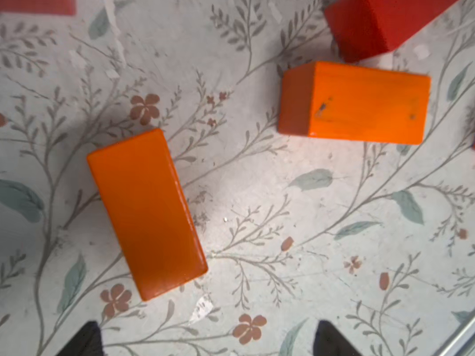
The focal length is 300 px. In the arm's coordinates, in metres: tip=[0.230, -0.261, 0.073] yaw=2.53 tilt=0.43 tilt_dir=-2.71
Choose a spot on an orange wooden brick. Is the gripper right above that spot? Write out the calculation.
Orange wooden brick: pixel (146, 213)
Going straight down, the gripper lands at: (181, 263)
Error right in the picture: about -0.017 m
Error up in the picture: about 0.033 m
Picture right, in the arm's axes = (cos(yaw), sin(yaw)) = (cos(2.53), sin(2.53)) = (-0.819, 0.574)
Picture up, in the arm's axes = (-sin(yaw), cos(yaw)) = (-0.574, -0.819)
Move = error right * picture right + error up * picture up = -0.017 * (-0.819, 0.574) + 0.033 * (-0.574, -0.819) = (-0.005, -0.037) m
New position = tip + move = (0.230, -0.261) + (-0.005, -0.037) = (0.225, -0.298) m
Length of the move = sqrt((-0.005)^2 + (-0.037)^2) = 0.037 m
Lined up (within 0.02 m)? 0.037 >= 0.02, so no
